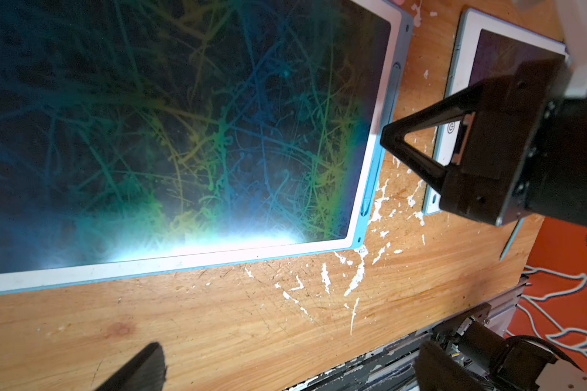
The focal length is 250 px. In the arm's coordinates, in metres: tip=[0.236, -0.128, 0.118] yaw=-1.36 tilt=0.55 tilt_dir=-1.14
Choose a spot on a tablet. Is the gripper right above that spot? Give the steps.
Tablet: at (494, 45)
Where the gripper would land: (216, 248)
Error right in the image: about 0.307 m
Error up in the image: about 0.147 m
Image right, in the arm's axes = (cos(yaw), sin(yaw)) = (cos(-1.36), sin(-1.36)) = (0.209, -0.978)
Image up, in the arm's axes = (-sin(yaw), cos(yaw)) = (0.978, 0.209)
Move = error right * image right + error up * image up = 0.307 * (0.209, -0.978) + 0.147 * (0.978, 0.209) = (0.208, -0.270) m
Target = tip + move = (0.236, -0.128) + (0.208, -0.270) = (0.444, -0.398) m
Length of the move = sqrt(0.208^2 + (-0.270)^2) = 0.341 m
Lined up (within 0.02 m)? 0.341 >= 0.02, so no
